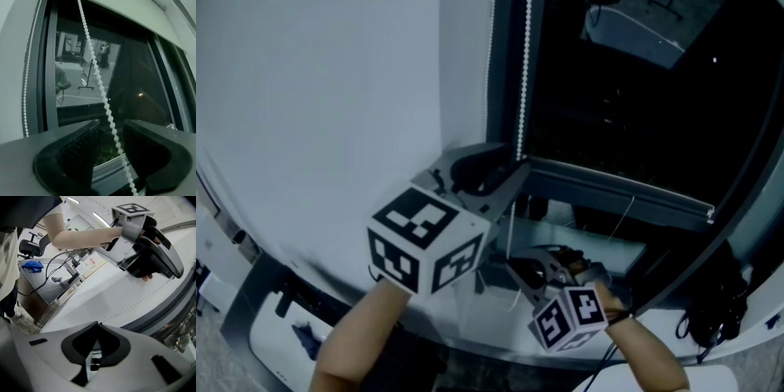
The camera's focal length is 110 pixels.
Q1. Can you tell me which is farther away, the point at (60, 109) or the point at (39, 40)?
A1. the point at (60, 109)

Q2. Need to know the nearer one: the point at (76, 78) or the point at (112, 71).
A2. the point at (76, 78)

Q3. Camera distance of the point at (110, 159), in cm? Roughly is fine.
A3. approximately 38 centimeters

